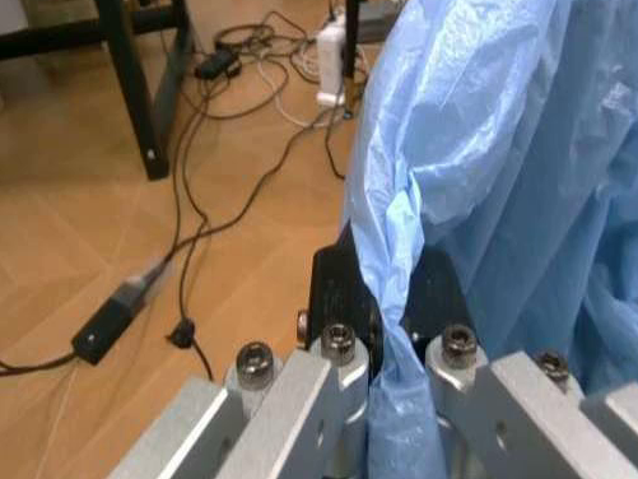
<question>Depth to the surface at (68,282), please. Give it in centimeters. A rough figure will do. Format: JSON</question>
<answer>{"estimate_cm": 90}</answer>
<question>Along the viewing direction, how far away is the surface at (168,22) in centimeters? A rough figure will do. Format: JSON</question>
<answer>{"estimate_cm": 158}</answer>
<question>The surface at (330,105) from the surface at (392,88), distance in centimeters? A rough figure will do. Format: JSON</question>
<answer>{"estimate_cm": 118}</answer>
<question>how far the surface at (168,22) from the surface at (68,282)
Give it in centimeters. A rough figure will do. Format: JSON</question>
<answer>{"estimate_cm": 97}</answer>
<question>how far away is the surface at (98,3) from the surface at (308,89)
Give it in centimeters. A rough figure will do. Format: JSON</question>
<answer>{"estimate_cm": 63}</answer>
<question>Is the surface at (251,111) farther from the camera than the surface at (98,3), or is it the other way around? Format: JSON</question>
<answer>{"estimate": "surface at (251,111)"}</answer>
